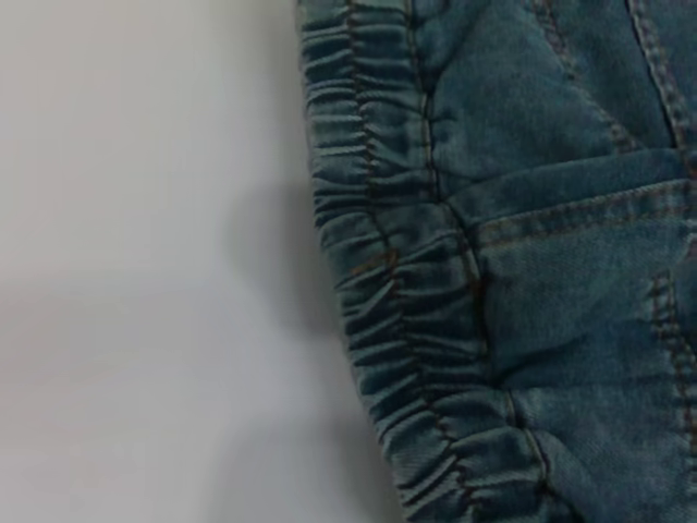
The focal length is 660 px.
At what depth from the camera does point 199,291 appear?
0.741 feet

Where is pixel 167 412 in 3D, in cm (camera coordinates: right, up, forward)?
(-5.5, -4.7, 21.3)

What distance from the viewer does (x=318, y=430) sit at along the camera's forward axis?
0.213 metres

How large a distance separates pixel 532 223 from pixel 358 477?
0.099 metres

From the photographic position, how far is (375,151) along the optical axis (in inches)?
9.29

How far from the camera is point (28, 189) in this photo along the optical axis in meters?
0.235

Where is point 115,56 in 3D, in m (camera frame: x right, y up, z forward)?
(-0.085, 0.079, 0.253)

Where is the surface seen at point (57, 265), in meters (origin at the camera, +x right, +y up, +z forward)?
(-0.096, 0.000, 0.227)

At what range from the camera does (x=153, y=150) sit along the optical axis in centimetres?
24.2

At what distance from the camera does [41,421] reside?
0.210 meters

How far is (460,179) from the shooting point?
0.236 m

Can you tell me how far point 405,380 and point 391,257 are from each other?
0.133ft

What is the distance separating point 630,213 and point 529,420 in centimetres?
7.7

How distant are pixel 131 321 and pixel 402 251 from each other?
0.093m

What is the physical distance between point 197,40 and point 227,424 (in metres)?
0.146

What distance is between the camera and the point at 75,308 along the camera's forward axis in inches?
8.74

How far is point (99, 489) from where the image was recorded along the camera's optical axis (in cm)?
20.4

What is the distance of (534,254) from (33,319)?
6.51 inches
